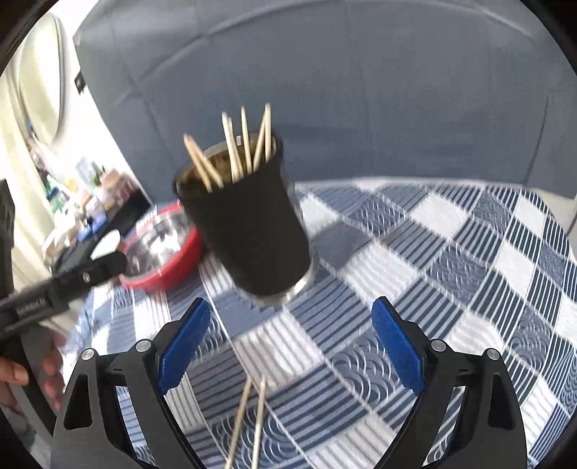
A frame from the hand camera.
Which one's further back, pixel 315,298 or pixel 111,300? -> pixel 111,300
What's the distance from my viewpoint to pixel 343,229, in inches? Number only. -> 12.2
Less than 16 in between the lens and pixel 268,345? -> Yep.
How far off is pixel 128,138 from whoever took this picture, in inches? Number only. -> 15.6
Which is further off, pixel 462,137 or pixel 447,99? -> pixel 462,137
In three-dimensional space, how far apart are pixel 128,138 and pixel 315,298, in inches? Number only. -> 21.5
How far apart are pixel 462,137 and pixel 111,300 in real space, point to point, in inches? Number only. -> 27.7
